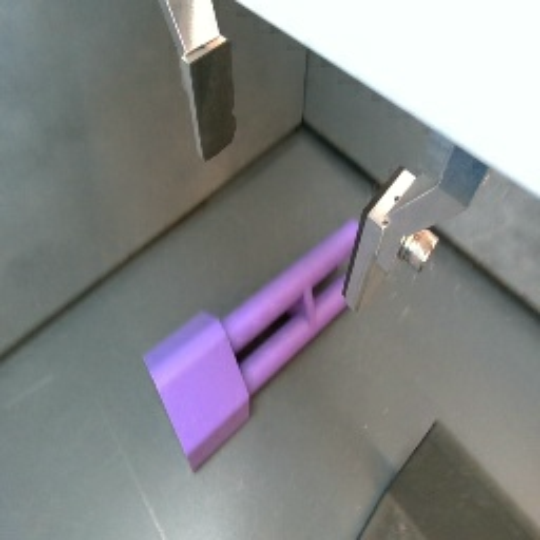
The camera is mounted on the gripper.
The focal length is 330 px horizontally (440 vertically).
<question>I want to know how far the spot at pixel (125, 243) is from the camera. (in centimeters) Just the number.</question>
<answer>24.8</answer>
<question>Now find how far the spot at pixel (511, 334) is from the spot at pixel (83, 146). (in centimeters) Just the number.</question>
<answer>31.8</answer>
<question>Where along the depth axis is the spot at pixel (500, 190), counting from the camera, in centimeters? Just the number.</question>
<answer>23.9</answer>
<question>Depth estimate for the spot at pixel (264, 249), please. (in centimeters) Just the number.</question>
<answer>26.3</answer>
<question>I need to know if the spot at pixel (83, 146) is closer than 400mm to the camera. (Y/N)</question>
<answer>Y</answer>
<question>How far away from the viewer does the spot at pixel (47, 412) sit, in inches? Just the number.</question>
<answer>8.1</answer>
